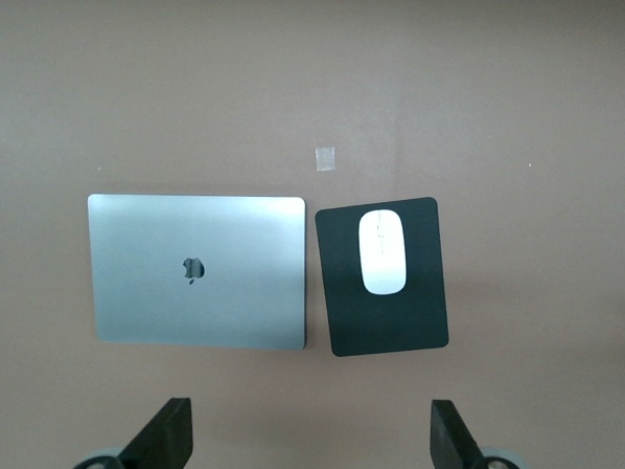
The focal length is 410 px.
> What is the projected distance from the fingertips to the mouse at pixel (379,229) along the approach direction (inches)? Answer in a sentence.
The approach-axis offset between the TCP and the mouse at pixel (379,229) is 15.1 in.
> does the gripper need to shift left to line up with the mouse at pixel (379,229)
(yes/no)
No.
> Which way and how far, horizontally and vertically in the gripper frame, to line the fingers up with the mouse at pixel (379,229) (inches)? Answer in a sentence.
The in-plane displacement from the gripper axis to the mouse at pixel (379,229) amounts to 2.6 in right and 2.5 in up.
